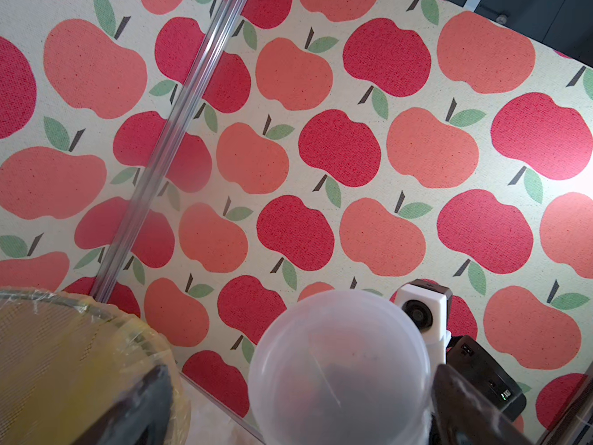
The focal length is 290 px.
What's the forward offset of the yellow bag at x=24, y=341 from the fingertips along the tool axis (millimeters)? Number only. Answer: 144
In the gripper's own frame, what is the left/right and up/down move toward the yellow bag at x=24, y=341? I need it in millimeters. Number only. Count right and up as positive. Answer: (-276, -152)
